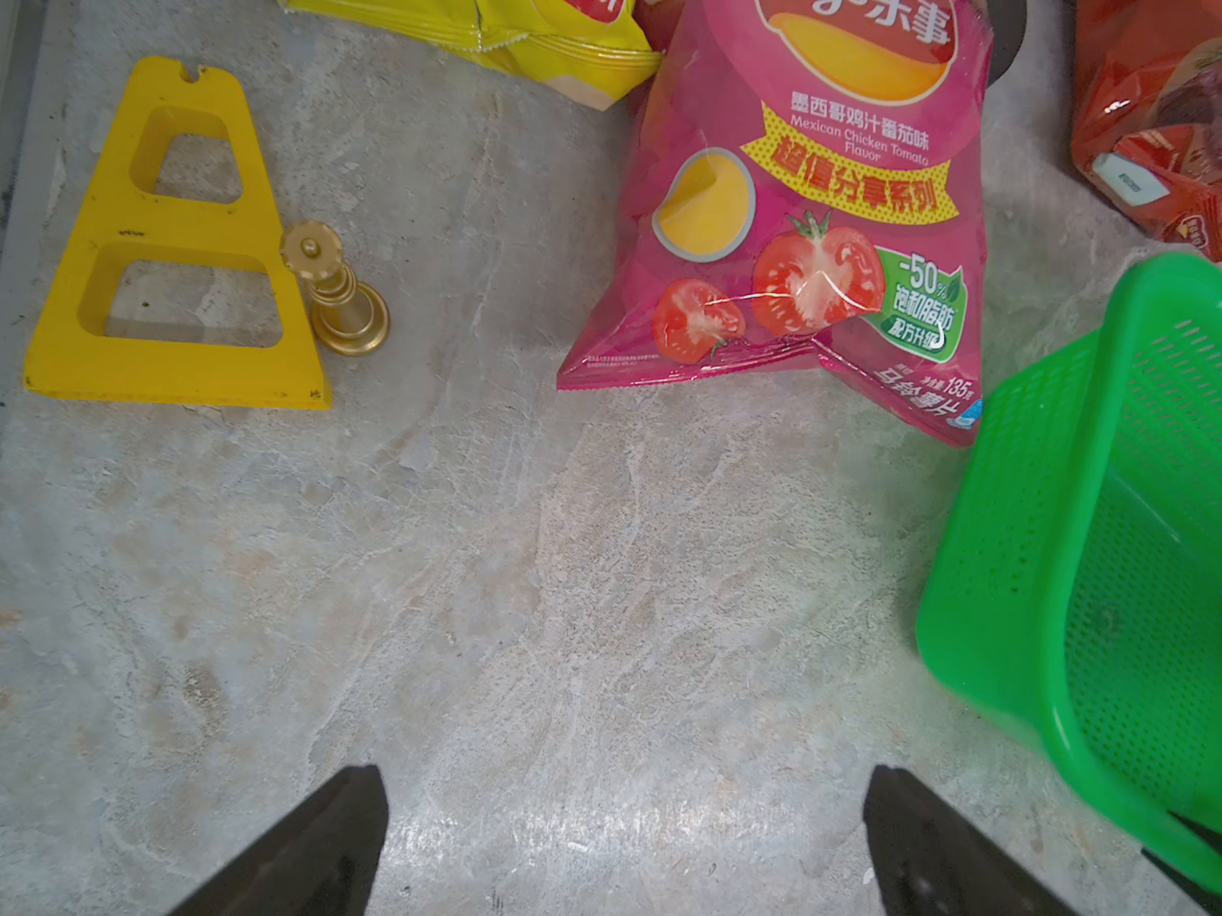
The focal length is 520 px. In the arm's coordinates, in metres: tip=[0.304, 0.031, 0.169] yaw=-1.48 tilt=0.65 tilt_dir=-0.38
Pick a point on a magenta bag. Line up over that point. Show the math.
Magenta bag: pixel (800, 212)
Going straight down, the gripper lands at: (520, 635)
Gap right in the image ~ 0.093 m
Gap up in the image ~ 0.157 m
Image right, in the arm's axes = (cos(yaw), sin(yaw)) = (cos(-1.48), sin(-1.48)) = (0.091, -0.996)
Image up, in the arm's axes = (-sin(yaw), cos(yaw)) = (0.996, 0.091)
Move = gap right * image right + gap up * image up = 0.093 * (0.091, -0.996) + 0.157 * (0.996, 0.091) = (0.165, -0.078) m
Goal = tip + move = (0.304, 0.031) + (0.165, -0.078) = (0.469, -0.047) m
Length of the move = sqrt(0.165**2 + (-0.078)**2) = 0.183 m
Lined up before moving (within 0.02 m)? 0.183 >= 0.02, so no
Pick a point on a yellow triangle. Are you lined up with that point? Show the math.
Yellow triangle: pixel (131, 222)
Going straight down, the gripper lands at: (520, 635)
Gap right in the image ~ -0.150 m
Gap up in the image ~ 0.156 m
Image right, in the arm's axes = (cos(yaw), sin(yaw)) = (cos(-1.48), sin(-1.48)) = (0.091, -0.996)
Image up, in the arm's axes = (-sin(yaw), cos(yaw)) = (0.996, 0.091)
Move = gap right * image right + gap up * image up = -0.150 * (0.091, -0.996) + 0.156 * (0.996, 0.091) = (0.142, 0.164) m
Goal = tip + move = (0.304, 0.031) + (0.142, 0.164) = (0.446, 0.195) m
Length of the move = sqrt(0.142**2 + 0.164**2) = 0.217 m
Lined up (within 0.02 m)? 0.217 >= 0.02, so no
